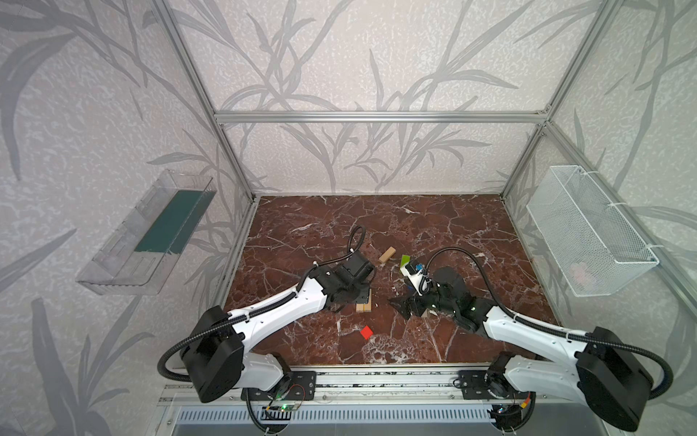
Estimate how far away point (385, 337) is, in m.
0.840
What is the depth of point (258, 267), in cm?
100.2
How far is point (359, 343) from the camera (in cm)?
83.2
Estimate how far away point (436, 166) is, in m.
1.175
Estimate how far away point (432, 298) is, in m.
0.711
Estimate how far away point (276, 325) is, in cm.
48.2
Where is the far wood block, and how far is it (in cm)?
(388, 253), 102.8 cm
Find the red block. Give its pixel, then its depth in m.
(366, 332), 0.847 m
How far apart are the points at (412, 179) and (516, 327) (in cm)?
79.9
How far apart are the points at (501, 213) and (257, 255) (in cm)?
104.4
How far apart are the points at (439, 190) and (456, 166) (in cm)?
14.4
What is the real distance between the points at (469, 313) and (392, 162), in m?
0.723
